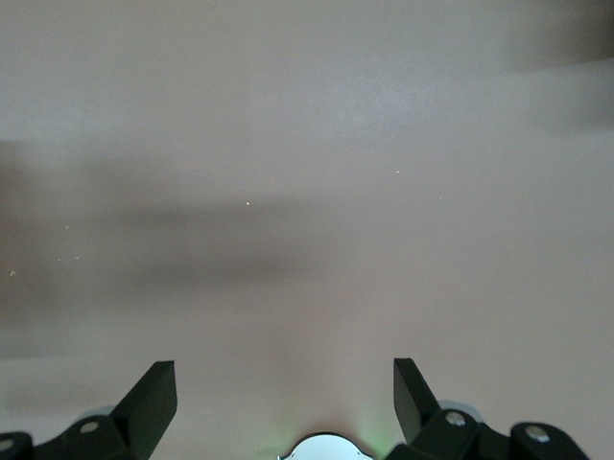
Question: Compare the depth of point x=384, y=25 and point x=27, y=284. Which is farther? Reply in plain English.
Answer: Point x=27, y=284 lies farther out.

Question: What's the range from the camera to point x=587, y=151? Reply in plain English.
Answer: I'd estimate 565 millimetres.

Question: For this image, determine the depth of point x=311, y=50. Reply in plain English.
Answer: Its depth is about 551 millimetres.

Question: How far away does point x=10, y=193 sit from the point where this was shot? Reply in plain English.
Answer: It's 615 millimetres away.

Question: What's the length of the vector from point x=587, y=151 to point x=354, y=130? Reply in plain English.
Answer: Roughly 360 millimetres.

Question: What's the depth of point x=354, y=130 in this frame? Reply in plain English.
Answer: I'd say 573 millimetres.

